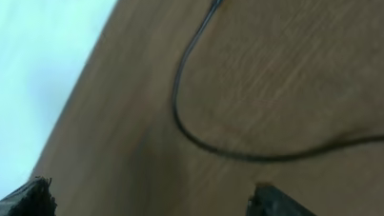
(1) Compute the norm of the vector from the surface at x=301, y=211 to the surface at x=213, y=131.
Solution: 237 millimetres
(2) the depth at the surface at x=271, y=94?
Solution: 281 millimetres
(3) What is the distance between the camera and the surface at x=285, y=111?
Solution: 275 millimetres
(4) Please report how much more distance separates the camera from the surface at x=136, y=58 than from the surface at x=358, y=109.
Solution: 126 millimetres
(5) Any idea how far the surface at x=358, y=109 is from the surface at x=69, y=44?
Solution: 331 millimetres
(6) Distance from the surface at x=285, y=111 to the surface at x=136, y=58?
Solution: 186 millimetres
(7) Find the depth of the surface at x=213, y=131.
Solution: 314 millimetres
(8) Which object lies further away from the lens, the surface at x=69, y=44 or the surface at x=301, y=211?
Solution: The surface at x=69, y=44
